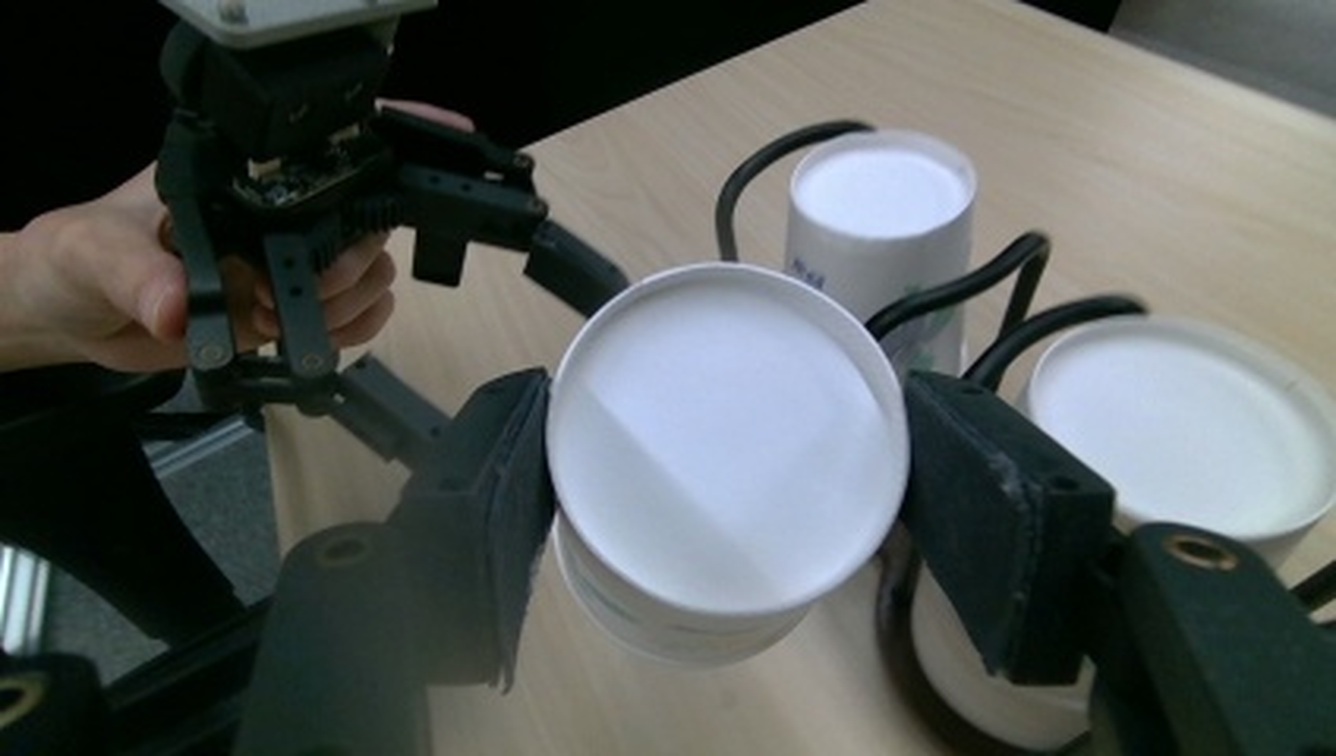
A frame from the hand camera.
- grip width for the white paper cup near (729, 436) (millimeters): 46
